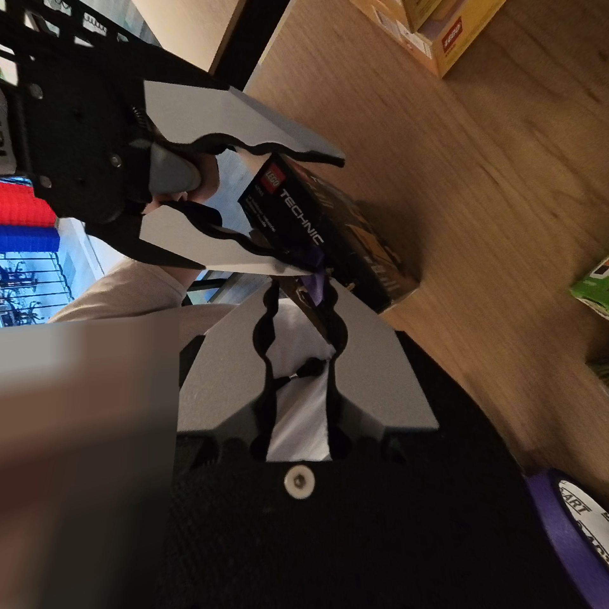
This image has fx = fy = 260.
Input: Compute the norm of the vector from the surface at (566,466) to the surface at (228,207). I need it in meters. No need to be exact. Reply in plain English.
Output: The estimated distance from the surface at (228,207) to the surface at (566,466) is 2.21 m.
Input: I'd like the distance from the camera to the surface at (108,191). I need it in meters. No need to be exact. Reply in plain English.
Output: The range from the camera to the surface at (108,191) is 0.14 m.
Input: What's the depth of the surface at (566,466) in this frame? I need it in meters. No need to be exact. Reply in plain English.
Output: The surface at (566,466) is at a depth of 0.22 m.
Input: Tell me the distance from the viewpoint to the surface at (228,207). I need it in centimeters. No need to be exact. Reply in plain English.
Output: Along the camera's viewing axis, the surface at (228,207) is 205 cm out.
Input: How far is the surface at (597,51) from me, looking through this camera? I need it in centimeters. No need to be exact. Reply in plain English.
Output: The camera sees the surface at (597,51) at a depth of 17 cm.
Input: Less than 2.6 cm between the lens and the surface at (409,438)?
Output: No
